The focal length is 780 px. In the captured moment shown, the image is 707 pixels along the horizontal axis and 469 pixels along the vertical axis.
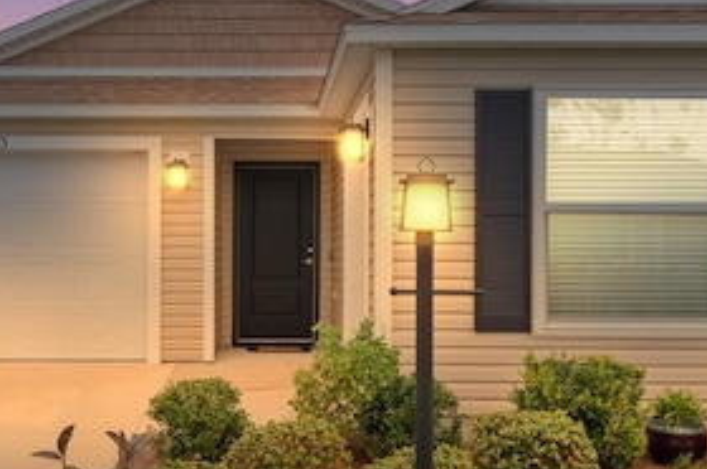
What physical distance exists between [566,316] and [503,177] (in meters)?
1.10

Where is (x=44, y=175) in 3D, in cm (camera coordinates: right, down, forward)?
(-350, -67, 850)

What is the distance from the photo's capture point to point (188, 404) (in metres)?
4.70

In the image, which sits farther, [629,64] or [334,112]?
[334,112]

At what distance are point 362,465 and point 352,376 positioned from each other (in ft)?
1.84

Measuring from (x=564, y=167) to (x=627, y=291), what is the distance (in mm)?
1002

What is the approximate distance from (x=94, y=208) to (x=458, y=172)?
465 cm

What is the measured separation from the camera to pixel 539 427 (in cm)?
400

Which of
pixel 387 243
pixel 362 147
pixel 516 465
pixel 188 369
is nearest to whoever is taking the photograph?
pixel 516 465

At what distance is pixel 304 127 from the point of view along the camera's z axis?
8744mm

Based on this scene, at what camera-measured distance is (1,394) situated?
657 cm

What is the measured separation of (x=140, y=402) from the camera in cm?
642

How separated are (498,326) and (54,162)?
5459 mm

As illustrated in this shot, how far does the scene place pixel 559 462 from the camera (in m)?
3.93

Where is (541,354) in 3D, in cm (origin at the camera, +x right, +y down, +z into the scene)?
(129, 85, 567)

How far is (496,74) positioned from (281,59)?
17.7 ft

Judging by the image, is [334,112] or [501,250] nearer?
[501,250]

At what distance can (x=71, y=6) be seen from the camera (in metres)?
10.0

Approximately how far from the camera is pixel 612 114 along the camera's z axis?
5876 millimetres

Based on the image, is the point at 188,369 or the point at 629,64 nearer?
the point at 629,64

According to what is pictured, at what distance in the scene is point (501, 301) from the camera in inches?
221

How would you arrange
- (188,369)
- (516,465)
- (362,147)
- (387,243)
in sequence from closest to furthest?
(516,465), (387,243), (362,147), (188,369)

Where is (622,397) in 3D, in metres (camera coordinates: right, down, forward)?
(1.55, 0.96, 4.77)
